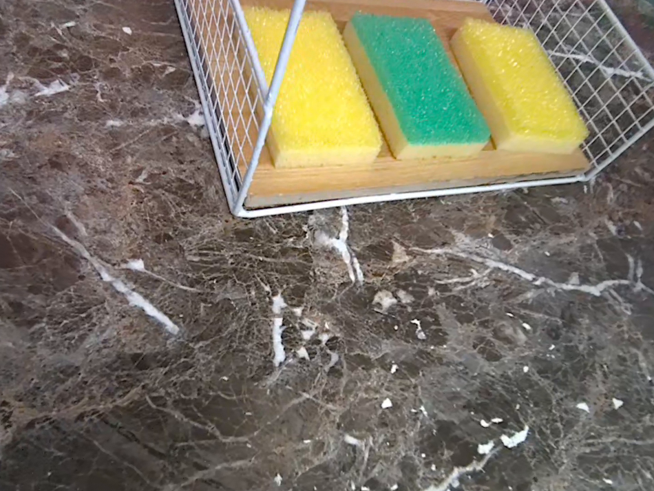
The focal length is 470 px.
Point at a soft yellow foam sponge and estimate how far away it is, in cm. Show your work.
Pixel: (513, 80)
Opposite edges: (483, 20), (549, 152)
Apparent span = sqrt((549 - 483)^2 + (152 - 20)^2) = 148 px
Actual span ≈ 12.3 cm
Depth = focal length * actual span / apparent span = 470 * 12.3 / 148 = 39.1 cm
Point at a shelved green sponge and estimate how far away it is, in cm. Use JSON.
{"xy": [430, 118], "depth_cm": 31.9}
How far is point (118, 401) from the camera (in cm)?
21.6
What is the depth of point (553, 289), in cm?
32.3
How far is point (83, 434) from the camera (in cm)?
20.6
